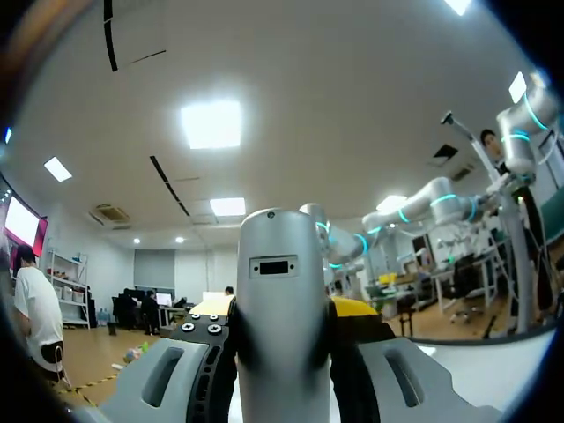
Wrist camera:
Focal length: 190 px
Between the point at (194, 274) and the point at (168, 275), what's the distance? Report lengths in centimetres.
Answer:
83.2 centimetres
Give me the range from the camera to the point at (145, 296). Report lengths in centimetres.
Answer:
351.8 centimetres
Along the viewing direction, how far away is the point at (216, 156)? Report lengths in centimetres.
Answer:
211.0 centimetres
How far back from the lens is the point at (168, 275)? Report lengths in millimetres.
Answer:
4398 millimetres
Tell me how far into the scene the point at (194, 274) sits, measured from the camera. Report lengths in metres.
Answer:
4.569 metres
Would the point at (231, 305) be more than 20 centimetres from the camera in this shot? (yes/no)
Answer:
No
